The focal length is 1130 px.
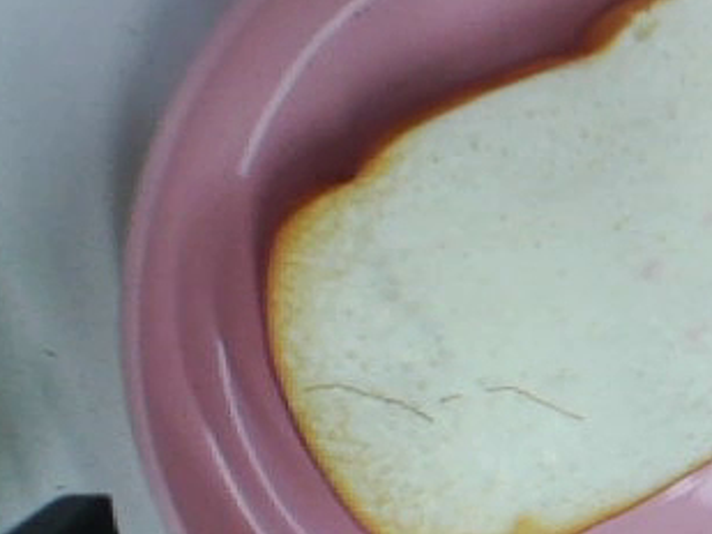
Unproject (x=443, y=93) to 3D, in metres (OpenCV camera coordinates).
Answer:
(0.020, -0.039, 0.254)

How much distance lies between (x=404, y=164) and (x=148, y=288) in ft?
0.191

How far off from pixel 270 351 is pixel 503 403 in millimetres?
53

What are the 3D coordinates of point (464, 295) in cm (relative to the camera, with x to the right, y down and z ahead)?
(2.4, 0.6, 24.6)

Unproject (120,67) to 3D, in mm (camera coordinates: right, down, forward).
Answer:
(-49, -42, 248)

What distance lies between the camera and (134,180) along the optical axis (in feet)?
0.834

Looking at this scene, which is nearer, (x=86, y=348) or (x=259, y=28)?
(x=259, y=28)

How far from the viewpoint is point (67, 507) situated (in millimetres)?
116

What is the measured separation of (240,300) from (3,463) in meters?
0.063

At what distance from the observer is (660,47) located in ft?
0.793

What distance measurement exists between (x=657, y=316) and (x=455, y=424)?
0.173 ft

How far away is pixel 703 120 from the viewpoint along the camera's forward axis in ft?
0.809

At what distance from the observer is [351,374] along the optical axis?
0.246m

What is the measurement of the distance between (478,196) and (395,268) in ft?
0.077

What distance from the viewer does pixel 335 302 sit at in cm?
24.3

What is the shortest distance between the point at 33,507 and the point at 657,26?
17.5cm

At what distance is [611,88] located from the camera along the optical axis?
0.242 metres

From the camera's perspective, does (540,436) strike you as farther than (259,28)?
Yes

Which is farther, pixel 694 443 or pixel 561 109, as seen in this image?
pixel 694 443

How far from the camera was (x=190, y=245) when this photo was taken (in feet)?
0.813

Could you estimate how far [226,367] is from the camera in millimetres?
257
